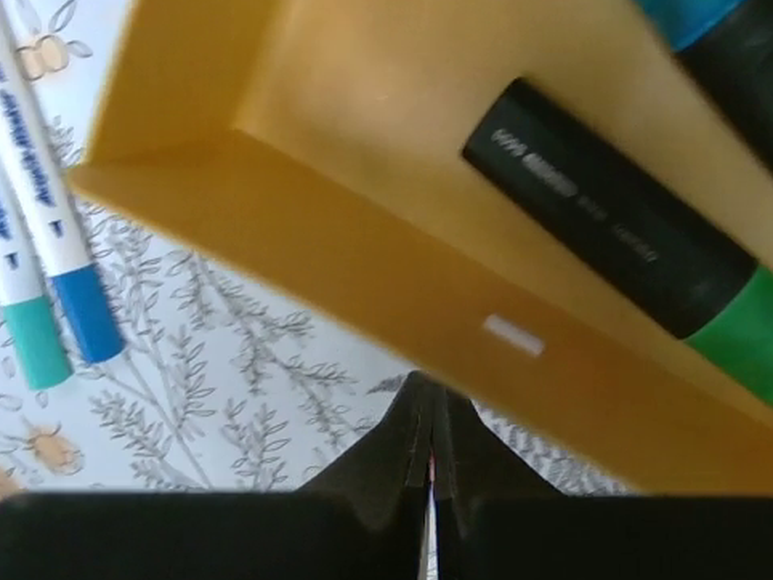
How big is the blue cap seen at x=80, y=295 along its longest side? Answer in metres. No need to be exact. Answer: roughly 0.03 m
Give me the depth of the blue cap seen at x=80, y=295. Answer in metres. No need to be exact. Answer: roughly 0.19 m
